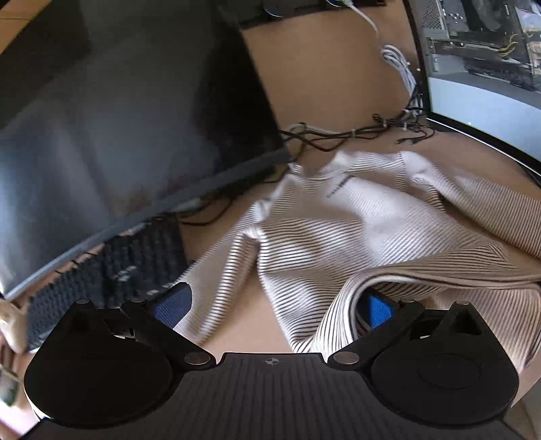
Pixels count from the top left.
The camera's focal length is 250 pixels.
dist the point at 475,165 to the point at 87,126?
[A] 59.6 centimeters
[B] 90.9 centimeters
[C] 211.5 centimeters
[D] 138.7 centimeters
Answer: A
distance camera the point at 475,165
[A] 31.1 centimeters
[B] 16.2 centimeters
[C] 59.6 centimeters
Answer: A
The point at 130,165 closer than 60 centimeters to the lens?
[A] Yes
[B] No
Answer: A
